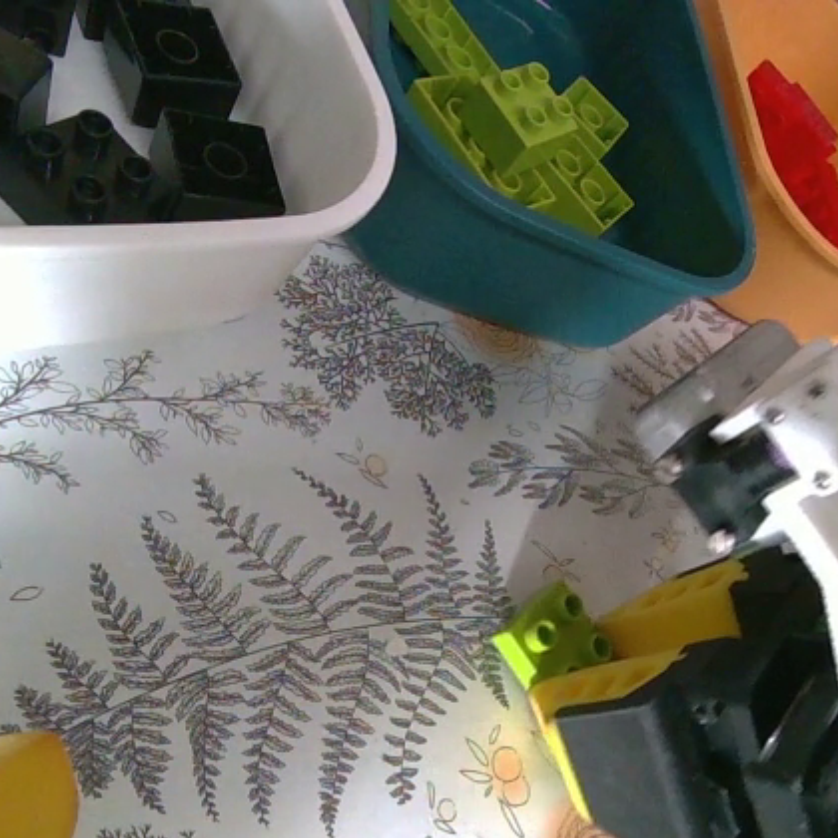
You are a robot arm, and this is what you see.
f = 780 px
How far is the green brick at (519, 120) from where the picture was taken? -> Roughly 28.8 centimeters from the viewpoint.
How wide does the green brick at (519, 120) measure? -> Looks like 3.6 centimeters.
